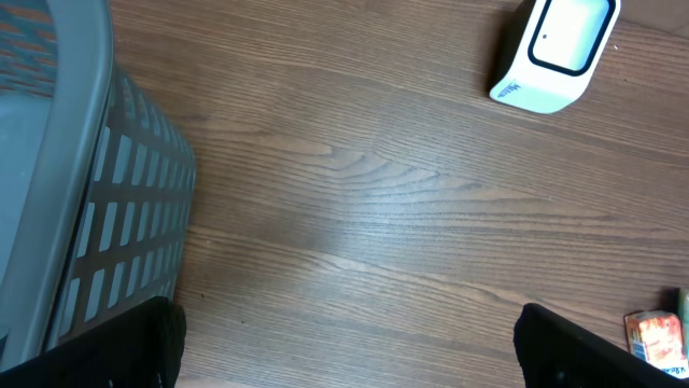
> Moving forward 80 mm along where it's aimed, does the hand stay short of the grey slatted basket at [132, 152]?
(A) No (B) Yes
B
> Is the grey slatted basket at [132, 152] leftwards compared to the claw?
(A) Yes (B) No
A
